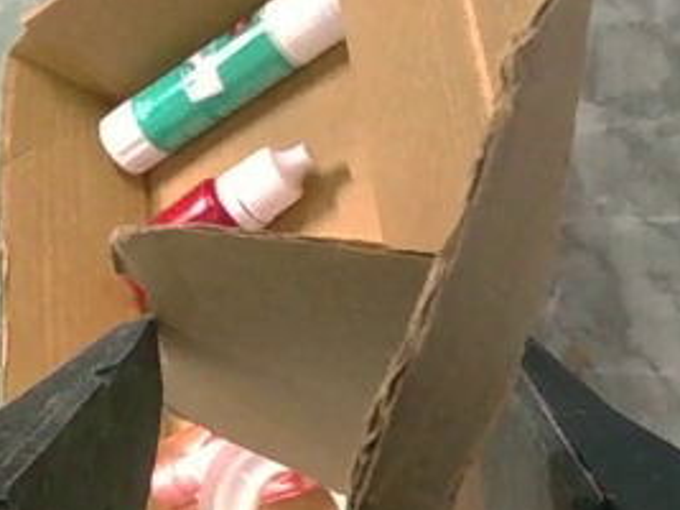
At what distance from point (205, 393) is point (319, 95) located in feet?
0.537

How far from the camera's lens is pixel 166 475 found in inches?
10.59

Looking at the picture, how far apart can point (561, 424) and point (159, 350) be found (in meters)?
0.068

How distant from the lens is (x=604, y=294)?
240mm

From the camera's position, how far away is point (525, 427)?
105mm

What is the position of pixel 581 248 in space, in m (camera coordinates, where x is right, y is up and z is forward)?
(0.054, 0.002, 0.247)

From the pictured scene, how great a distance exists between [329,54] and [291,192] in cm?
4.6

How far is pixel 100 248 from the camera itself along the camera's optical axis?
0.306m

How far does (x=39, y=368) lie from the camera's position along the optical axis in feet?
0.907

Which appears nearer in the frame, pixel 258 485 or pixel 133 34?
pixel 258 485

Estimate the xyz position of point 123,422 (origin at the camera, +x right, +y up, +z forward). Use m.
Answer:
(-0.025, -0.019, 0.130)

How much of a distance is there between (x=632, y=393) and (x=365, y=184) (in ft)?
0.295

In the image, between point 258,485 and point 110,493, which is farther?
point 258,485

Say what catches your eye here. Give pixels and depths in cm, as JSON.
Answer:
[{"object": "green-labelled tube", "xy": [225, 67], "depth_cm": 30.1}]

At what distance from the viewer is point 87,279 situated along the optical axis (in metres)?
0.298

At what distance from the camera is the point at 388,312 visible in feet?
0.393

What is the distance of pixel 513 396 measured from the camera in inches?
4.48
